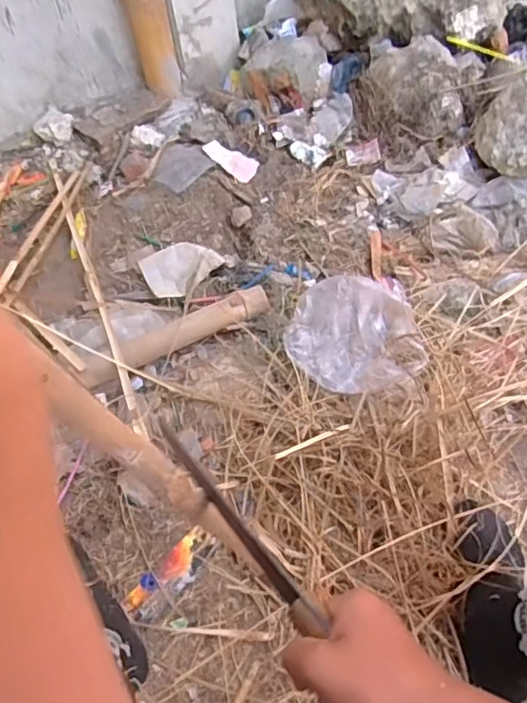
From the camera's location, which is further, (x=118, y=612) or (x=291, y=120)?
(x=291, y=120)

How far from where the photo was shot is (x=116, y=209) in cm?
118.9

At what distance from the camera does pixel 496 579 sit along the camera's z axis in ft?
2.061

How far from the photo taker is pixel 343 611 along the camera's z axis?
34.8 centimetres

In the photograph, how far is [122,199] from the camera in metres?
1.204

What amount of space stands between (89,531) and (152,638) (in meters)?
0.179

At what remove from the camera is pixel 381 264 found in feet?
3.414

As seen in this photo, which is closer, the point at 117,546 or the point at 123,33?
the point at 117,546

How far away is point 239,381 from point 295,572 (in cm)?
31.2

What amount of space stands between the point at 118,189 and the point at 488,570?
1.015 metres

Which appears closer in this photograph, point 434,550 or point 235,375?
point 434,550

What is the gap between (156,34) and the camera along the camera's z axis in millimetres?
1278

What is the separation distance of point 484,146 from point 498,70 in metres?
0.236

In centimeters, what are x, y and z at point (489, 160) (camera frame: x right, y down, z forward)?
(43.9, -37.0, 108.3)

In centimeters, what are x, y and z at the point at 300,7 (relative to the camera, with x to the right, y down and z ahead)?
(8.9, -81.2, 134.0)

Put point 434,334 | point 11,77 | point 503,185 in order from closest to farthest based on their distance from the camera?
point 434,334 < point 503,185 < point 11,77

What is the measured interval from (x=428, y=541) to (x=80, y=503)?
1.626ft

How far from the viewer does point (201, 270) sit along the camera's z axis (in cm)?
102.5

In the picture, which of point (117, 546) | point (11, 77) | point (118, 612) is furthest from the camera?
point (11, 77)

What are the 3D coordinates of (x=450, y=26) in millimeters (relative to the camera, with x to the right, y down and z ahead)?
(398, -688, 1195)

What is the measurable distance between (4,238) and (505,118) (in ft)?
3.429

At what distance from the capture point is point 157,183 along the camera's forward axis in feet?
3.987

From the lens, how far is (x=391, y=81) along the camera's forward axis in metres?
1.185
